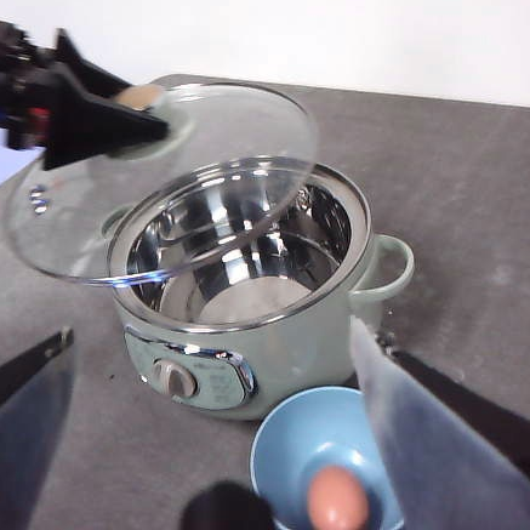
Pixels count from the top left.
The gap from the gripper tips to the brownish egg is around 31 centimeters.
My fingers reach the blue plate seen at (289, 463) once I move 5 centimeters right, 25 centimeters down and 22 centimeters forward.
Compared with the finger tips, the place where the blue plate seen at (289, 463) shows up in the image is lower.
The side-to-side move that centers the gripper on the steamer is 6 centimeters right.
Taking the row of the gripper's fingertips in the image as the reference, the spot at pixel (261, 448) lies below it.
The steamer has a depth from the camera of 40 centimeters.
